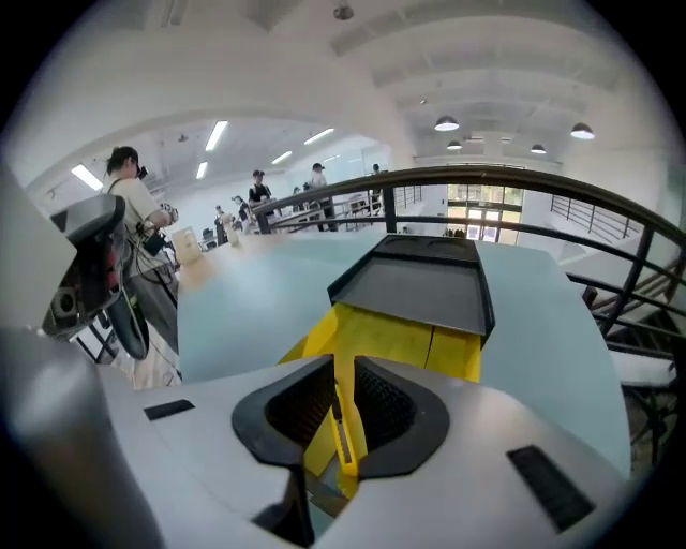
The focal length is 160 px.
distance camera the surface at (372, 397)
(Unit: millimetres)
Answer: 79
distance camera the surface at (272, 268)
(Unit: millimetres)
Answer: 546
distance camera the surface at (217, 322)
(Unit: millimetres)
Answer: 319
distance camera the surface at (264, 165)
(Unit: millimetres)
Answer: 4257
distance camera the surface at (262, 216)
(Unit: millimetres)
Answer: 1559
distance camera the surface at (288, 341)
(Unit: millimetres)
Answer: 245
